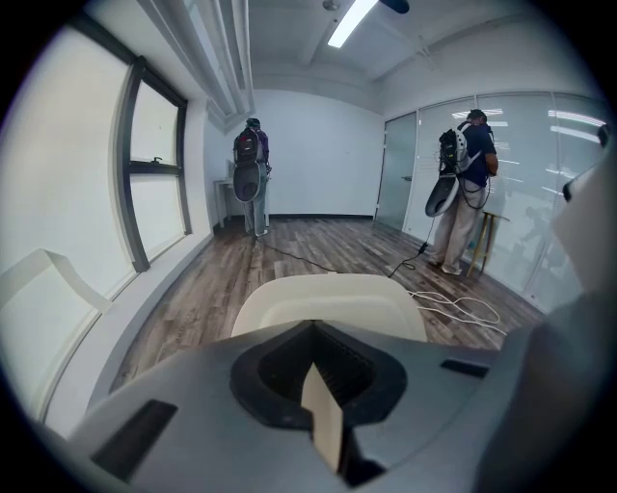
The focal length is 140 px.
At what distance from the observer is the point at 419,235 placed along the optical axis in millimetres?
2201

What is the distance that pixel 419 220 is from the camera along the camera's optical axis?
216.9cm

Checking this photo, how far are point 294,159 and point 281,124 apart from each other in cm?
70.6

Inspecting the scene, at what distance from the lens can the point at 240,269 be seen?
3.654 ft

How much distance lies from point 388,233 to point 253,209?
2.215m

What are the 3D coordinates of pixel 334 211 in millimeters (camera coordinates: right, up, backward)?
(513, 771, -3084)

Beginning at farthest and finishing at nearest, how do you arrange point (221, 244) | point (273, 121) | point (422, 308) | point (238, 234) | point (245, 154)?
point (273, 121) → point (238, 234) → point (221, 244) → point (245, 154) → point (422, 308)

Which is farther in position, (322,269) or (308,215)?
(308,215)

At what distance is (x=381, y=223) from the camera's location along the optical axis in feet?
9.899

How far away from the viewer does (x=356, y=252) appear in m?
1.534

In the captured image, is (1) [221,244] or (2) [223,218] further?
(2) [223,218]

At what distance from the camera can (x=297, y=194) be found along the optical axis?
2.765 meters

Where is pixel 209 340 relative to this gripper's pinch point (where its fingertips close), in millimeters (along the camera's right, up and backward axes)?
(-475, -383, -416)

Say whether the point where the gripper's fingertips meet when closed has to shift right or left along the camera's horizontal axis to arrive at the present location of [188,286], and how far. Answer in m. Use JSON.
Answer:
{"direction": "left", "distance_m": 0.876}

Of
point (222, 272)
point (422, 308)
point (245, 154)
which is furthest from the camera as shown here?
point (245, 154)

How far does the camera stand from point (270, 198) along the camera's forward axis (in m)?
2.667

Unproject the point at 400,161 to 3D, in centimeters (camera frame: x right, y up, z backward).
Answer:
(178.6, 170.0, -236.9)

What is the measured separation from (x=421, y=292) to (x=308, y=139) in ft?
9.584

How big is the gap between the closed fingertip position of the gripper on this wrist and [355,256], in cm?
141.4

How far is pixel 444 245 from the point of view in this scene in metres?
1.222

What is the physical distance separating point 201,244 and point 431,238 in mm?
3234

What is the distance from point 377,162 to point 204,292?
368.1 cm

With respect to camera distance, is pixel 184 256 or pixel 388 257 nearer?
pixel 184 256

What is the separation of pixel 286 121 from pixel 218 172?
1534mm

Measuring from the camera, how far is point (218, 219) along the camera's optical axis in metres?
2.056

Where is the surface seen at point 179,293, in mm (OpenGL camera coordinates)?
(-881, -315, -762)

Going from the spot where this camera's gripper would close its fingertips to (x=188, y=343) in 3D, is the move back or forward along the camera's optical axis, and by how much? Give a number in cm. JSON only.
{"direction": "forward", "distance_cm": 37.1}
